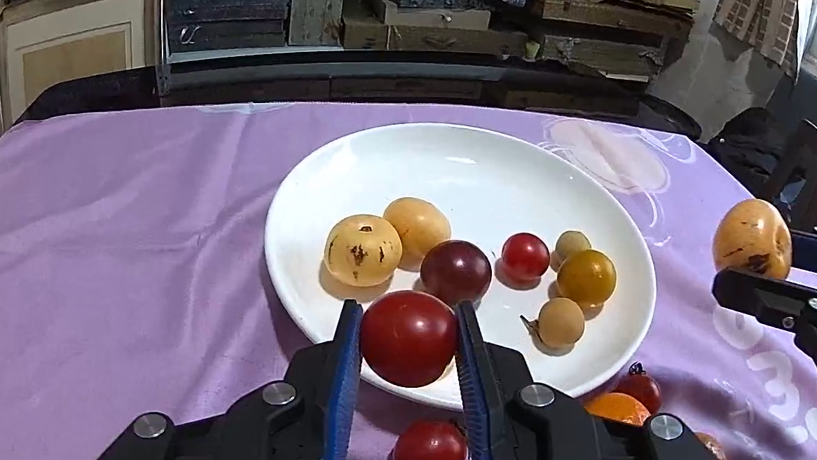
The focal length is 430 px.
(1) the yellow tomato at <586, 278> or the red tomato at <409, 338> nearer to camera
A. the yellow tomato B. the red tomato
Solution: B. the red tomato
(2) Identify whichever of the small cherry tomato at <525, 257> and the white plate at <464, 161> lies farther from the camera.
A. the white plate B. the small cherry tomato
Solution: A. the white plate
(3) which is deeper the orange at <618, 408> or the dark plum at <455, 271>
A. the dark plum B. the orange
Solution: A. the dark plum
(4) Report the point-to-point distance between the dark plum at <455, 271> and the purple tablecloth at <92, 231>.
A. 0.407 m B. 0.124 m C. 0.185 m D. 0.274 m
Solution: D. 0.274 m
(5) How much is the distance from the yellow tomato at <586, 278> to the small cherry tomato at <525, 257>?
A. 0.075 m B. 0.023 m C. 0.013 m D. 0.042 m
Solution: D. 0.042 m
